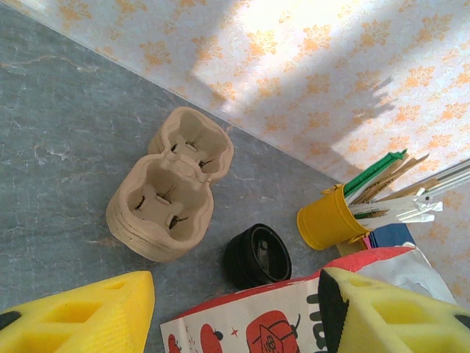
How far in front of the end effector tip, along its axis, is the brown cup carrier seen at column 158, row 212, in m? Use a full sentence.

Along the gripper's pointing direction, the brown cup carrier seen at column 158, row 212 lies ahead of the fingertips by 0.231 metres.

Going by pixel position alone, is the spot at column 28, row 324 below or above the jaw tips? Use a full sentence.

In the image, the spot at column 28, row 324 is below the jaw tips.

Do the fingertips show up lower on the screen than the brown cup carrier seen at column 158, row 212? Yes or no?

Yes.

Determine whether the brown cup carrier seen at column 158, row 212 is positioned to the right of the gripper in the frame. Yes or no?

no

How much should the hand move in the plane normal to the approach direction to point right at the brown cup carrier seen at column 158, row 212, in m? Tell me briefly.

It's 0.094 metres left and 0.123 metres down.

